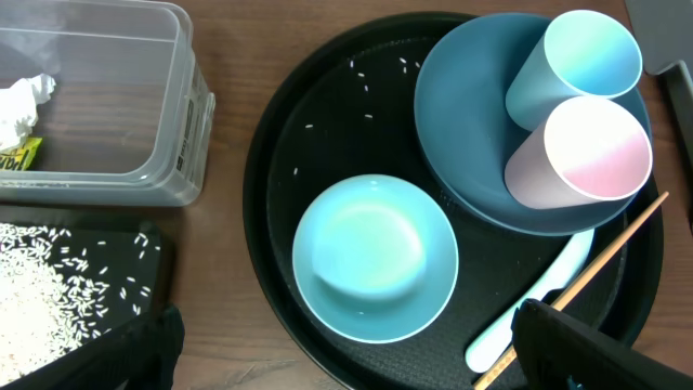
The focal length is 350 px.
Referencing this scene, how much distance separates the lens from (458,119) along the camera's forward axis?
1.096 feet

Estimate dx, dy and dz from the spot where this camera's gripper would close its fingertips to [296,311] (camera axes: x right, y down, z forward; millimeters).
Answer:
(-41, 57, 180)

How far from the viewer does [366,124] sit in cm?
32.8

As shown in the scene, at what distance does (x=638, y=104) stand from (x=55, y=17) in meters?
0.48

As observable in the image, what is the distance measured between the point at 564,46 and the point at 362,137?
0.18 metres

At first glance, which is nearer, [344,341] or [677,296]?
[344,341]

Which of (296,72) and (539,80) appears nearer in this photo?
(539,80)

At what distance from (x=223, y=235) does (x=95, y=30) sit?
19.3 centimetres

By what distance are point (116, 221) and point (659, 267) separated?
0.46 meters

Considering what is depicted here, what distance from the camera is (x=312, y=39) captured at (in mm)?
356

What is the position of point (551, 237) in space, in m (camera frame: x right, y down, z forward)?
(0.180, 0.038, 0.310)

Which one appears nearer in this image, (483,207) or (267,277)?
(267,277)

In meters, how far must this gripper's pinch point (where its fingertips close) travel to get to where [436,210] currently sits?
0.18

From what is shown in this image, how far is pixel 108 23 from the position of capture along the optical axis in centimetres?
26.3

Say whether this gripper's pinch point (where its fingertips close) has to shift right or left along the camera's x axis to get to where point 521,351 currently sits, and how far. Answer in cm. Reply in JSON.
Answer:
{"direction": "right", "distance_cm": 4.7}

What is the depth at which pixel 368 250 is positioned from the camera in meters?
0.29

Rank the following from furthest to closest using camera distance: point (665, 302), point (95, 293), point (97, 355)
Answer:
point (665, 302) > point (95, 293) > point (97, 355)

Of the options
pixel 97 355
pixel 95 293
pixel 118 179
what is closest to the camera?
pixel 97 355

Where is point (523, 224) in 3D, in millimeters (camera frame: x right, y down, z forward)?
(140, 24, 282)

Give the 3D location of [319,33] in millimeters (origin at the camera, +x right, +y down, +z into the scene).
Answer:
(-30, -166, 358)

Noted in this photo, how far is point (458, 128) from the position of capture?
33.2cm

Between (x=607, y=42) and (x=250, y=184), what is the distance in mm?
307

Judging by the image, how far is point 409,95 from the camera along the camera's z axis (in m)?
0.34

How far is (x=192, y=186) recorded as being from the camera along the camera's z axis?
10.99 inches

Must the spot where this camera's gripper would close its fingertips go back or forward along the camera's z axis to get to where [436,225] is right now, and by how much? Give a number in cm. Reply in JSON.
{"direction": "forward", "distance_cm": 17.7}

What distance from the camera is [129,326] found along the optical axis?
0.07m

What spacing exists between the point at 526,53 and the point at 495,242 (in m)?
0.18
